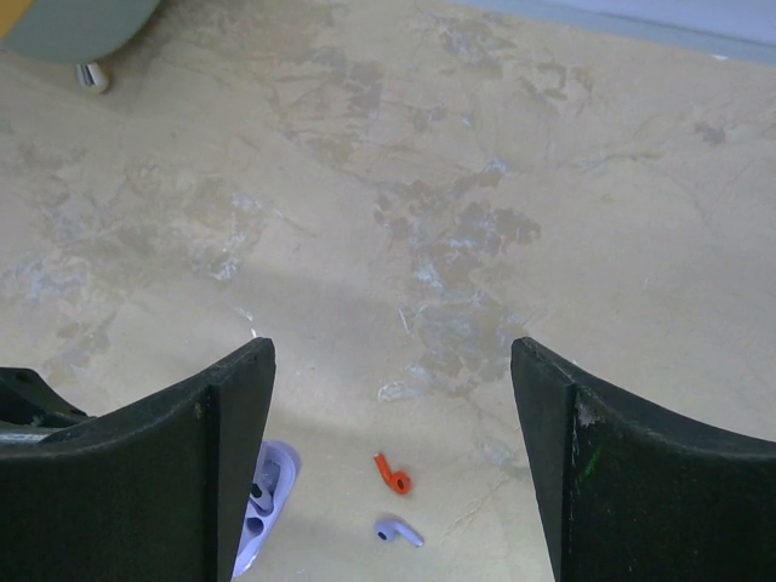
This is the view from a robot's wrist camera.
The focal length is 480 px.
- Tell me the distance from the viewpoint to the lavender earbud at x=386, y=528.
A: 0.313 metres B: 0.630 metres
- A
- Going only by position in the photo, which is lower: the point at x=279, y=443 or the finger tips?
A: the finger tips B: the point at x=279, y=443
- B
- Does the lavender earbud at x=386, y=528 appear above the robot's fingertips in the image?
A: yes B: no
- B
